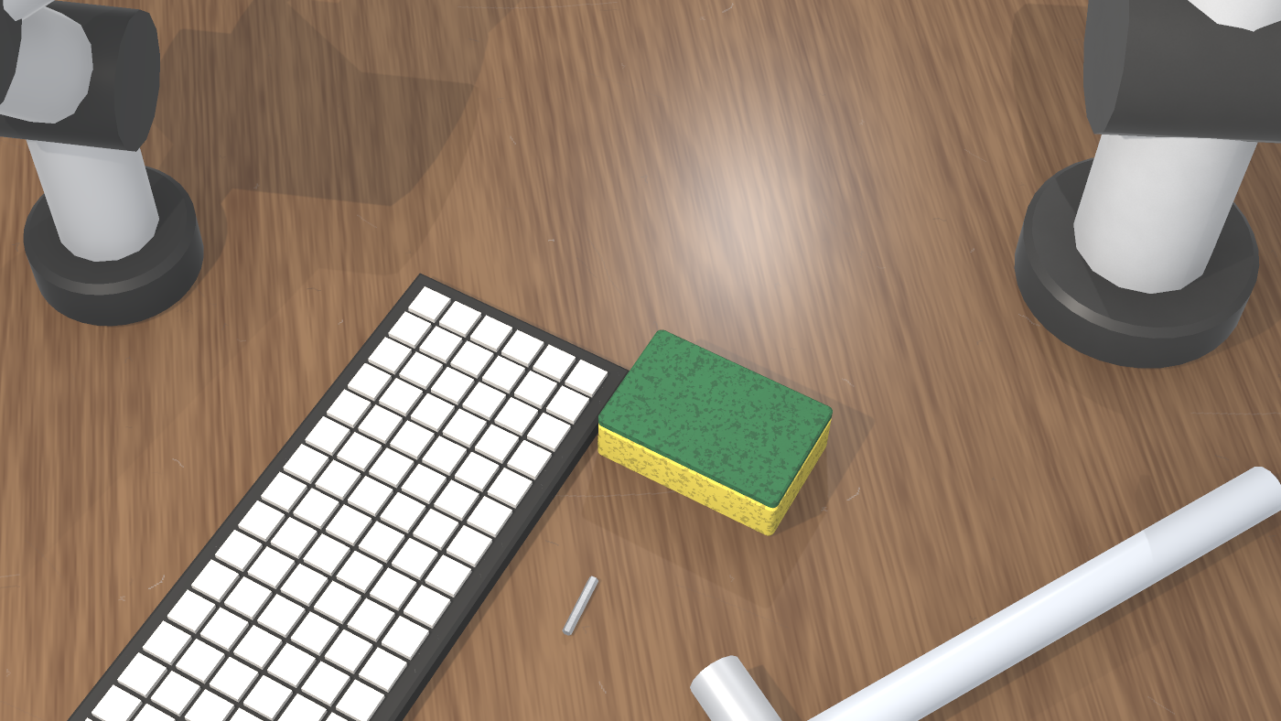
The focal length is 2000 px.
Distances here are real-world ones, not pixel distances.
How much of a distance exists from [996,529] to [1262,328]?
20.2 cm

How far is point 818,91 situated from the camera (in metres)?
1.166

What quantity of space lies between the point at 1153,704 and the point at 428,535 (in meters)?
0.354

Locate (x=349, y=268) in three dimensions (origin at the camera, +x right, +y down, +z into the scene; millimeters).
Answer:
(-158, -50, 1083)

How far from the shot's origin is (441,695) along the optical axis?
938mm

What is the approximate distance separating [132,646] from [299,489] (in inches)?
4.33

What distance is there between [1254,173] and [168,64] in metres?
0.630

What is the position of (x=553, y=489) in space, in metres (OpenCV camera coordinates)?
(-0.043, 0.064, 0.992)

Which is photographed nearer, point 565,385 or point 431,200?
point 565,385

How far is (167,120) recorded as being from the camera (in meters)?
1.142

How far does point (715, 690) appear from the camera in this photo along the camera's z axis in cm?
91.6

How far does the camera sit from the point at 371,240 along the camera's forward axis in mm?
1095

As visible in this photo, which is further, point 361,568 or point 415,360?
point 415,360

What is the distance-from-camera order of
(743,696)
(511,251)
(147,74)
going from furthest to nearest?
(511,251) > (147,74) > (743,696)

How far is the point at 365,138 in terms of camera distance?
1.137m

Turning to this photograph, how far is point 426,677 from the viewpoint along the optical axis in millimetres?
934

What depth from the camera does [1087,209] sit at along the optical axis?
3.395 ft
